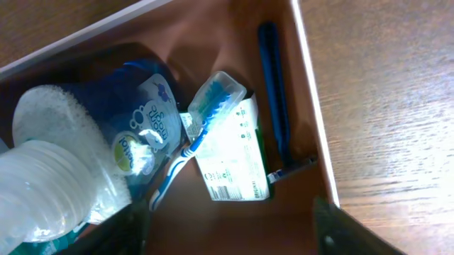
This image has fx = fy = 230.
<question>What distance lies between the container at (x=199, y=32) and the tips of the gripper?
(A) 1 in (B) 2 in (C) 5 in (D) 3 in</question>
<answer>C</answer>
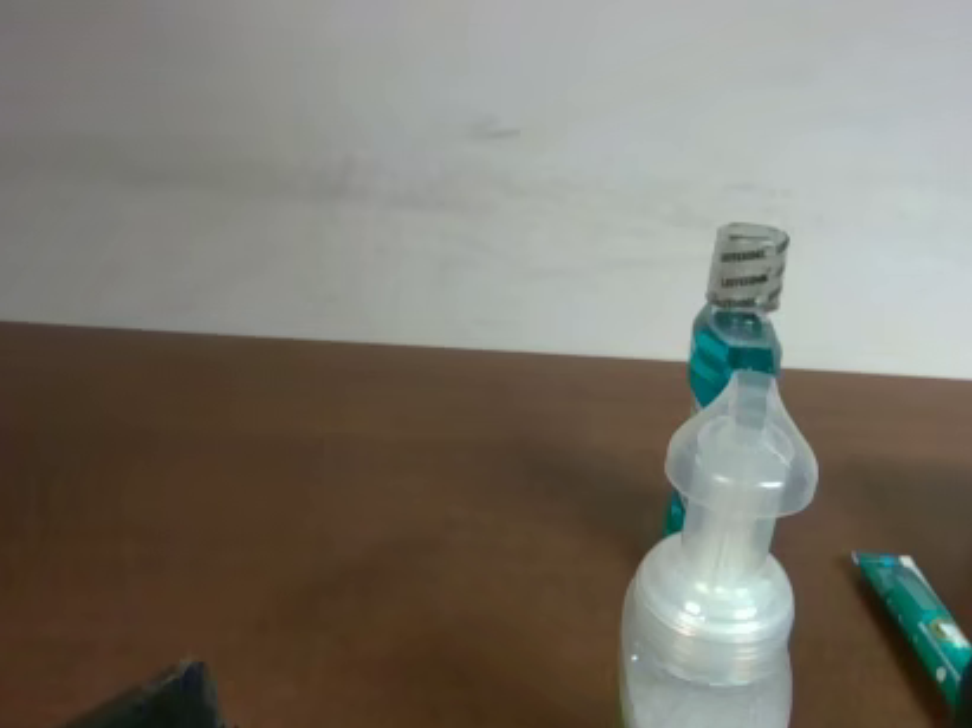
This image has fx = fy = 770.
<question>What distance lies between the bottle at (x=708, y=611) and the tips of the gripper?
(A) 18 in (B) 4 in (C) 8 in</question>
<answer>B</answer>
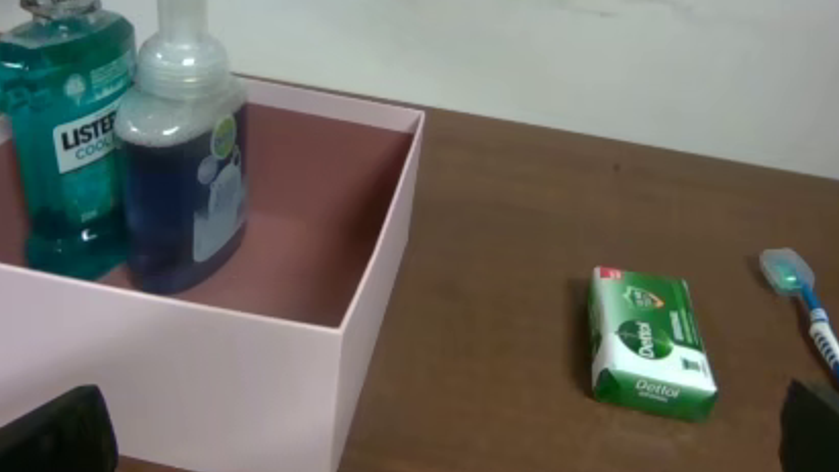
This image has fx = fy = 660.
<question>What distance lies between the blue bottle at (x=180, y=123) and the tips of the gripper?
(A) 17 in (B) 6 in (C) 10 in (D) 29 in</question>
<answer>C</answer>
